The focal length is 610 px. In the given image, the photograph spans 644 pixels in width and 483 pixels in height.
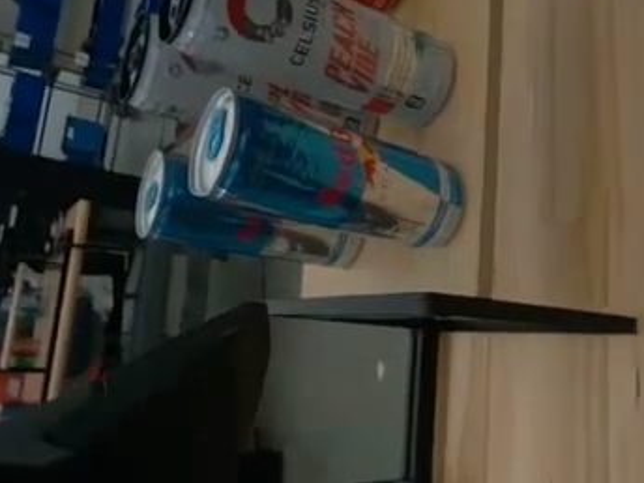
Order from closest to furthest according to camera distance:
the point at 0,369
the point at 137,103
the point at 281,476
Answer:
the point at 137,103, the point at 281,476, the point at 0,369

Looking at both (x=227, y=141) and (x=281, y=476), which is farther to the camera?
(x=281, y=476)

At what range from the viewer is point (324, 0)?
11.98 inches

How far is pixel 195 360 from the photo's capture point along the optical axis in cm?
8.4

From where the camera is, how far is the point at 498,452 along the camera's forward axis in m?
0.460

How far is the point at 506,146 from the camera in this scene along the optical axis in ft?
1.662

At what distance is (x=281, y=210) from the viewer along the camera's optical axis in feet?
0.943

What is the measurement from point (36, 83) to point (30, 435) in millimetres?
4605

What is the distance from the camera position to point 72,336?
2.754 metres

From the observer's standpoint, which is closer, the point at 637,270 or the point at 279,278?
the point at 637,270

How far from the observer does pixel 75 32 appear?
4.151 meters

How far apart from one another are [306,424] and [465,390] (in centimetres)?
200.6

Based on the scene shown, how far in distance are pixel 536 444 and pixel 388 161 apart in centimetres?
26.1

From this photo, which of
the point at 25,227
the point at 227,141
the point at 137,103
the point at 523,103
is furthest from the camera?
the point at 25,227

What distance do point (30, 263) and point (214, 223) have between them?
2.890 metres

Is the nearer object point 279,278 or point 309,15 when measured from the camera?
point 309,15

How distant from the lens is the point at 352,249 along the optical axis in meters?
0.405

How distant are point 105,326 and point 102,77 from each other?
1.685m

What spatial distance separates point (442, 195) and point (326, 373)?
2.097 m

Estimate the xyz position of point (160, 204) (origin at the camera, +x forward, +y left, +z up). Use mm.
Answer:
(346, 85, 20)

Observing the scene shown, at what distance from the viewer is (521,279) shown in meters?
0.467

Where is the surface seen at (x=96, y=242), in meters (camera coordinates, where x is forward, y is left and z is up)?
(2.762, 0.940, -0.002)

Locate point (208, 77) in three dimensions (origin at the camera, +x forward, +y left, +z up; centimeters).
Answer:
(35.6, 6.2, 9.3)
